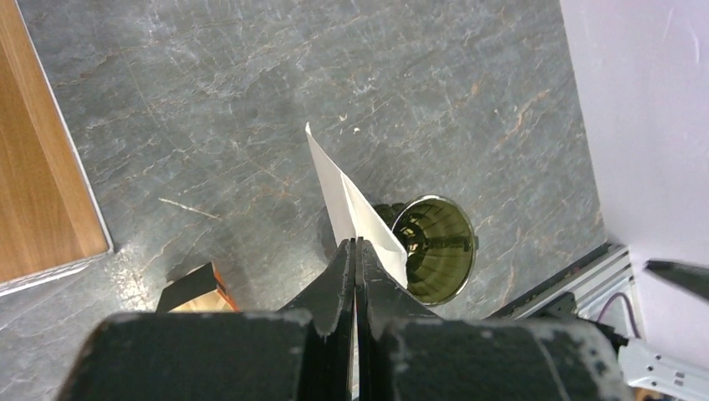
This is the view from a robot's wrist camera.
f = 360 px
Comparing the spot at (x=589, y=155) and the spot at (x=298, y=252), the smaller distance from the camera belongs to the spot at (x=298, y=252).
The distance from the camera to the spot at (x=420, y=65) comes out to 54.3 cm.
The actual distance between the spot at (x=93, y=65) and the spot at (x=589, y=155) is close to 82.1 cm.
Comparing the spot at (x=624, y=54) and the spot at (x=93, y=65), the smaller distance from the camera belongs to the spot at (x=93, y=65).
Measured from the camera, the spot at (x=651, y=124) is 66.6 cm away.
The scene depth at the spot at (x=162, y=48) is 39.2 cm.
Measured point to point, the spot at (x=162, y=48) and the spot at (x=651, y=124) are 80.8 cm apart.
